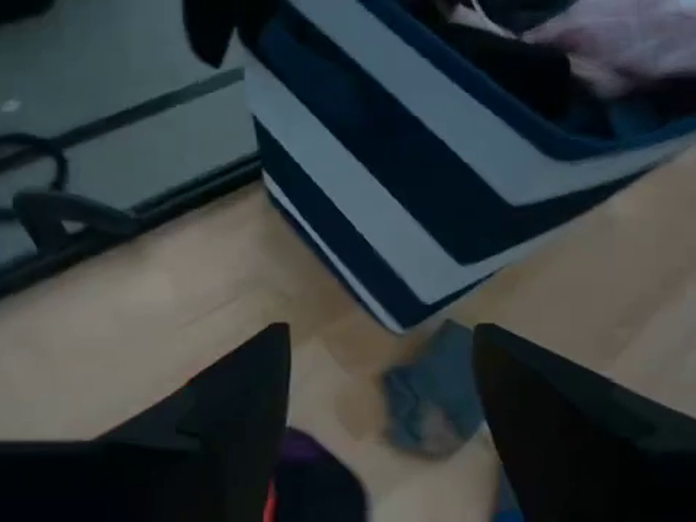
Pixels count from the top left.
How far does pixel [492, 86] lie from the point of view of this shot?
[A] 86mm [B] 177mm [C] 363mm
B

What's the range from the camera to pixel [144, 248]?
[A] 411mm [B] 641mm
A

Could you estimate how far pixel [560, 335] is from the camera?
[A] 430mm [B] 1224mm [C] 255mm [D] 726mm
A

